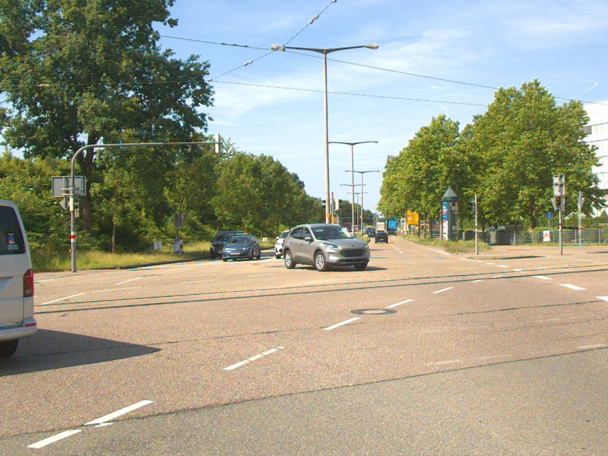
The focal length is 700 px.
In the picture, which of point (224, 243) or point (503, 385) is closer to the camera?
point (503, 385)

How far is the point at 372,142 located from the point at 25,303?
63302 mm

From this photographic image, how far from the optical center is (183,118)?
53.3 metres

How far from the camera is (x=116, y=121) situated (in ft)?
147

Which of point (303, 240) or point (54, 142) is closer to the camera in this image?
point (303, 240)

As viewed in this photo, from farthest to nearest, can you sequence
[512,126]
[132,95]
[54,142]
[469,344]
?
1. [512,126]
2. [132,95]
3. [54,142]
4. [469,344]

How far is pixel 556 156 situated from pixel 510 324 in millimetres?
62375

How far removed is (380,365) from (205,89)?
147ft

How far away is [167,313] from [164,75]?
42804 mm

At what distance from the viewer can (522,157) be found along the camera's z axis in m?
68.3

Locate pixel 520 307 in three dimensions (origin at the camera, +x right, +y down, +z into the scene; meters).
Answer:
(4.04, 1.41, 12.86)

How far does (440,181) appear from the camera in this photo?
69672 millimetres

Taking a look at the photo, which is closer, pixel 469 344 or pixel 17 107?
pixel 469 344

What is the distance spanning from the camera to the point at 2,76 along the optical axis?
143ft

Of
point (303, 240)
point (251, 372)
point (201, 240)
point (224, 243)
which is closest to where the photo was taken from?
point (251, 372)

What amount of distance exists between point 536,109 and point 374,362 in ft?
215

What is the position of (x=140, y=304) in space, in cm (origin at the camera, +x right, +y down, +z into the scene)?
(-354, 158, 1521)

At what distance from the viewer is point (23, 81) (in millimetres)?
43872

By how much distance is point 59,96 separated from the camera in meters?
43.8

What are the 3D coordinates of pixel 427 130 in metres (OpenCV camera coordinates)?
(13.06, -9.80, 73.37)

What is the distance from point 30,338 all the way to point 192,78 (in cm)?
4534

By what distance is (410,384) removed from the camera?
691 centimetres

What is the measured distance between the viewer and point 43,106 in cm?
4732
